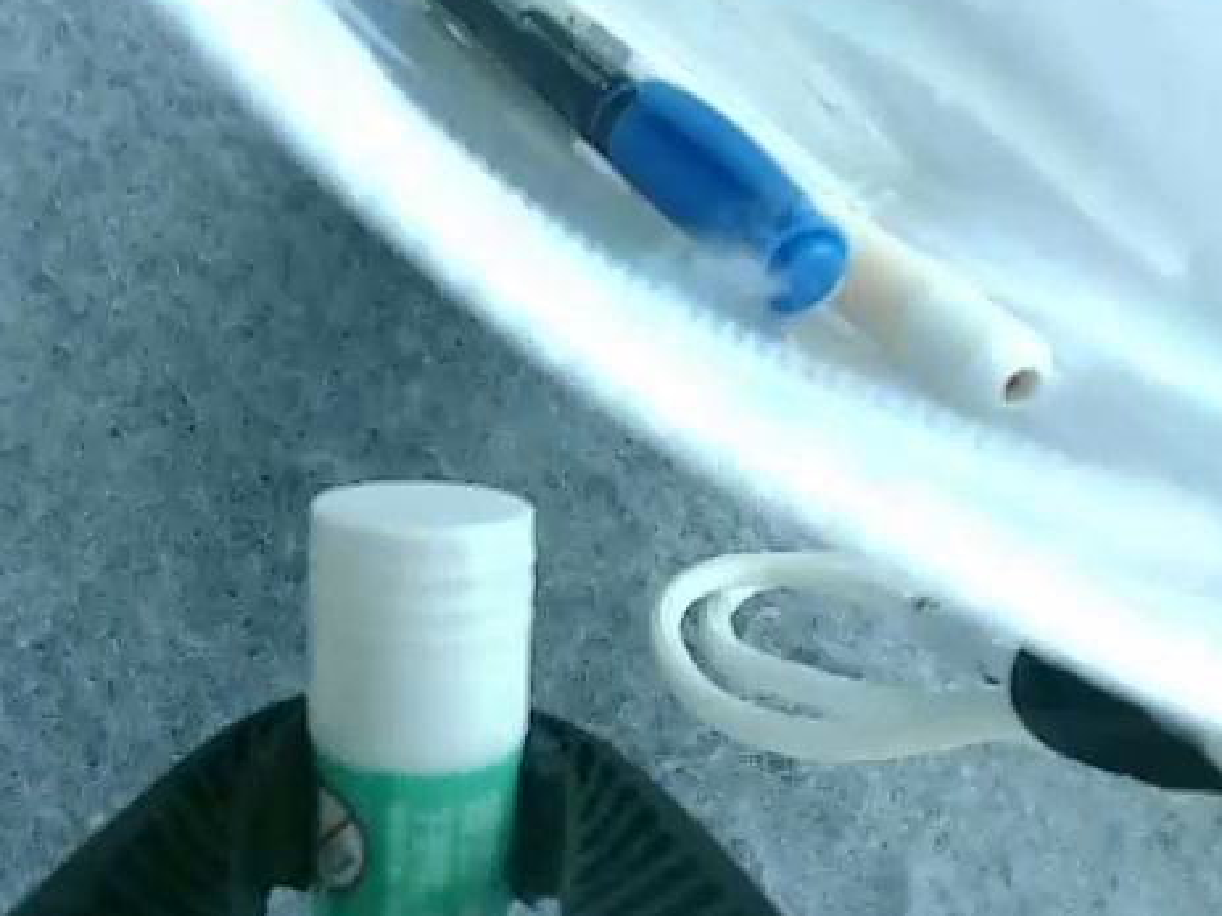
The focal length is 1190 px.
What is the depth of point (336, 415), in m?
0.237
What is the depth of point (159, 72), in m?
0.246
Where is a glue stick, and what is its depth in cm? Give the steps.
Position in the image: (418, 566)
Edge pixels: (318, 814), (513, 814)
Span in the image = 513 - 318 = 195 px
Physical span ≈ 1.8 cm
Distance from the camera = focal length · physical span / span in the image = 1190 · 1.8 / 195 = 11.0 cm
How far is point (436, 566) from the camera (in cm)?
10.1
